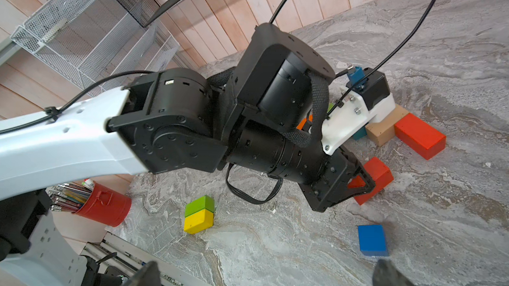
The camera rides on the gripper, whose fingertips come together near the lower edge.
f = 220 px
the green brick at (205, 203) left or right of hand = Left.
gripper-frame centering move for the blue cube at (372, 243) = Right by 131 mm and down by 136 mm.
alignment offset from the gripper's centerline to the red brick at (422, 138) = Right by 218 mm and down by 37 mm.
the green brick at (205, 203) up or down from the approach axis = Down.
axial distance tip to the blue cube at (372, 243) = 136 mm.
